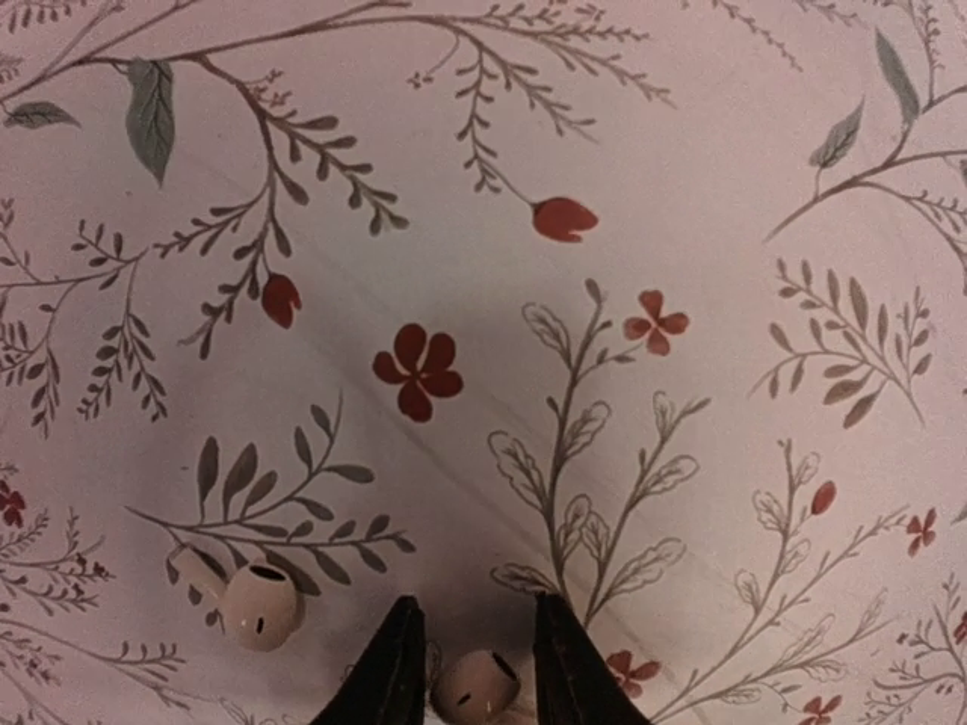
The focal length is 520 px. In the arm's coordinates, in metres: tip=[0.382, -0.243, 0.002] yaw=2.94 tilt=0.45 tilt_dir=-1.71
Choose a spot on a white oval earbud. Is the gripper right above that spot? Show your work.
White oval earbud: pixel (478, 686)
Spot straight below the gripper: (480, 612)
Gap right in the image ≈ 0.000 m
Gap up in the image ≈ -0.013 m
Image right, in the arm's axes = (cos(yaw), sin(yaw)) = (cos(2.94), sin(2.94)) = (-0.980, 0.200)
Image up, in the arm's axes = (-sin(yaw), cos(yaw)) = (-0.200, -0.980)
Move = gap right × image right + gap up × image up = 0.000 × (-0.980, 0.200) + (-0.013) × (-0.200, -0.980) = (0.003, 0.013) m
New position = tip + move = (0.382, -0.243) + (0.003, 0.013) = (0.385, -0.230) m
Distance to move = √(0.003² + 0.013²) = 0.013 m
Lined up (within 0.02 m)? 0.013 < 0.02, so yes
